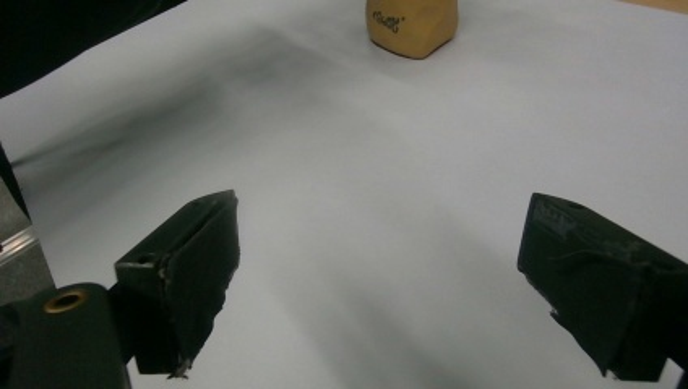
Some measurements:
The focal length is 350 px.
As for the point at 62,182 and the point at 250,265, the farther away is the point at 62,182.
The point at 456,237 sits 8.2 inches from the camera.
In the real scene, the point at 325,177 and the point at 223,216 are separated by 6.8 inches, point to point.
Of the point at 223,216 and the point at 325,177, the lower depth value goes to the point at 223,216.
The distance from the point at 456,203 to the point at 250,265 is 5.3 inches.
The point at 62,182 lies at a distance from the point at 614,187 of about 16.3 inches.
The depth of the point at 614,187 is 8.3 inches.
